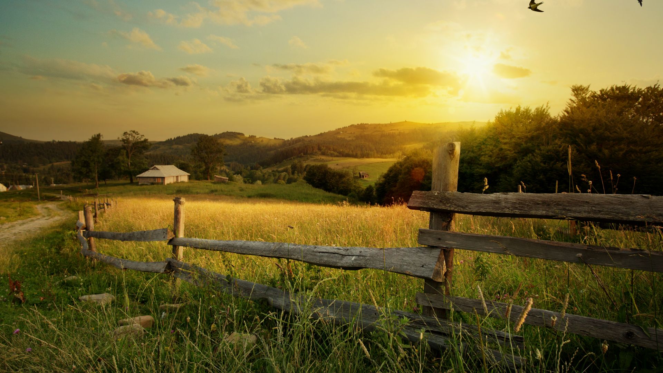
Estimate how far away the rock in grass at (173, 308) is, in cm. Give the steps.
Edge pixels: (159, 306), (184, 305)
True size ~ 33.0 cm
Size in the image = sqrt((184 - 159)**2 + (306 - 305)**2) = 25 px
Focal length ~ 320 px
Distance from the camera = focal length * true size / size in the image = 320 * 33.0 / 25 = 422.4 cm
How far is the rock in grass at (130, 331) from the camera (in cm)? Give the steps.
Edge pixels: (113, 332), (144, 329)
True size ~ 29.3 cm
Size in the image = sqrt((144 - 113)**2 + (332 - 329)**2) = 31 px
Distance from the camera = focal length * true size / size in the image = 320 * 29.3 / 31 = 302.5 cm
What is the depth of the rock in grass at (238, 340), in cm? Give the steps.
Edge pixels: (225, 337), (256, 341)
True size ~ 26.2 cm
Size in the image = sqrt((256 - 225)**2 + (341 - 337)**2) = 31 px
Distance from the camera = focal length * true size / size in the image = 320 * 26.2 / 31 = 270.5 cm
